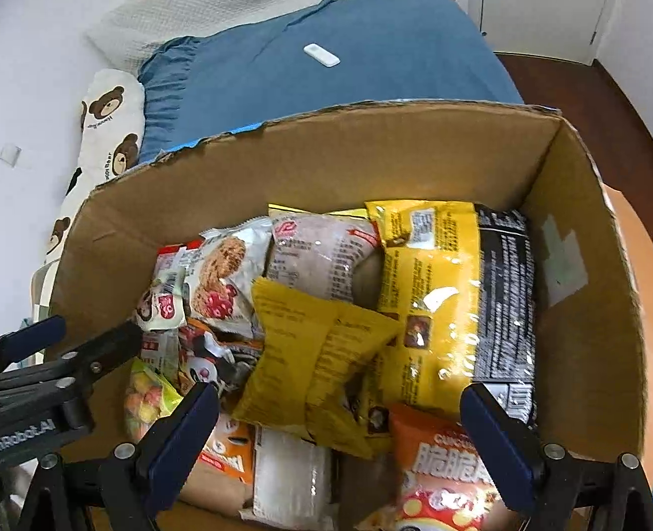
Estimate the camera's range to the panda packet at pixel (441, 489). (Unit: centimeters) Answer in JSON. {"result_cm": 11.5}
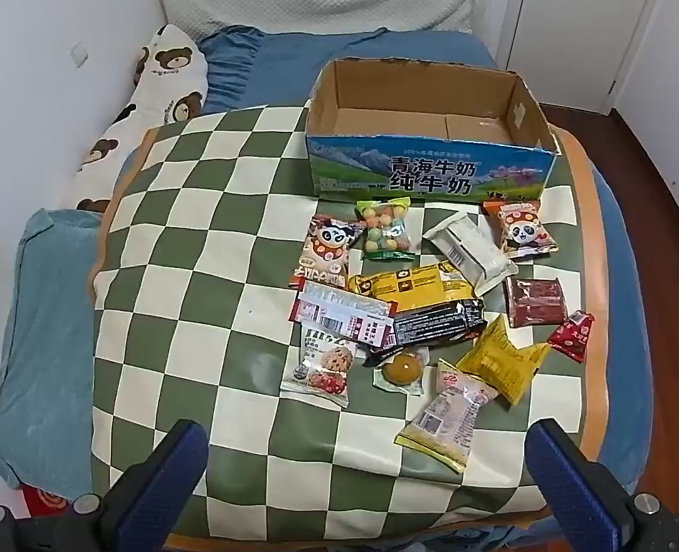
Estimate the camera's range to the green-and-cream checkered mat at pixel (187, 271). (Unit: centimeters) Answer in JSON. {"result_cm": 55.1}
